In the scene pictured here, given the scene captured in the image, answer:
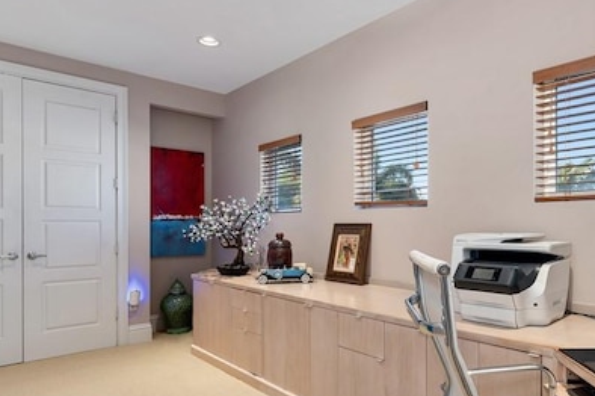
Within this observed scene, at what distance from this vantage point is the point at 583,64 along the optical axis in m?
1.99

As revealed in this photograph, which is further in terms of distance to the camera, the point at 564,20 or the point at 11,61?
the point at 11,61

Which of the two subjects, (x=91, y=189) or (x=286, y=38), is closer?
(x=286, y=38)

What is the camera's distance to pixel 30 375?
3758 millimetres

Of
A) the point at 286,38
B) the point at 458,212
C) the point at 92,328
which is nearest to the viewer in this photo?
the point at 458,212

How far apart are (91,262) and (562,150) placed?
13.7ft

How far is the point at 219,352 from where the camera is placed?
3734 mm

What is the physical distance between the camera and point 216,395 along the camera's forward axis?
314 centimetres

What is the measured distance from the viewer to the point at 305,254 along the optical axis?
3913 mm

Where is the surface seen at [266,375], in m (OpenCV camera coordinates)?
(-0.21, 1.29, 3.12)

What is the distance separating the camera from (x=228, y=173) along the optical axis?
5.21 metres

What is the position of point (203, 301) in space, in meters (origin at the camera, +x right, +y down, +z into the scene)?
(-0.83, 0.95, 4.06)

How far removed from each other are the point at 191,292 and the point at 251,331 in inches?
84.5

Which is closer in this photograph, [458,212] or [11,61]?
[458,212]

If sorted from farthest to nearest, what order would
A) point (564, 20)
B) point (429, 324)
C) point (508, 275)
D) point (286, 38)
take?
point (286, 38)
point (564, 20)
point (508, 275)
point (429, 324)

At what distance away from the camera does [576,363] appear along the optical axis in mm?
1288

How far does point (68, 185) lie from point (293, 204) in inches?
82.8

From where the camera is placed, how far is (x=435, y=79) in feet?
9.09

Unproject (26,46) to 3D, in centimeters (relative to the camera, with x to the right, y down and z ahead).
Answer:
(-226, -127, 422)

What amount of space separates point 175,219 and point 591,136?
4293mm

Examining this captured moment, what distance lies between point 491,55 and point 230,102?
336 centimetres

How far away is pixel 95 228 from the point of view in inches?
179

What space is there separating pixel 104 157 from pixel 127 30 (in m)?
1.40
